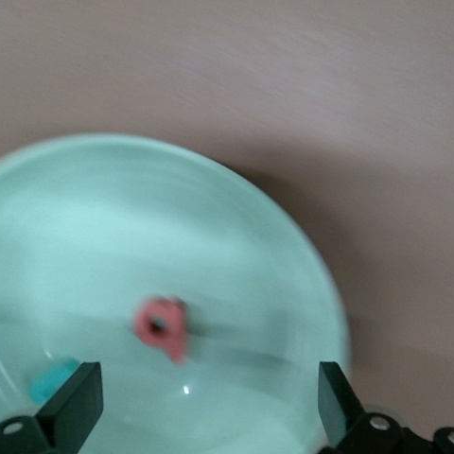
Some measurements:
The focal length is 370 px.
quick check: the green plate @ (117, 208) left or right of the tool tip
Reply in plain English.
In this image, the green plate @ (117, 208) sits on the gripper's left.
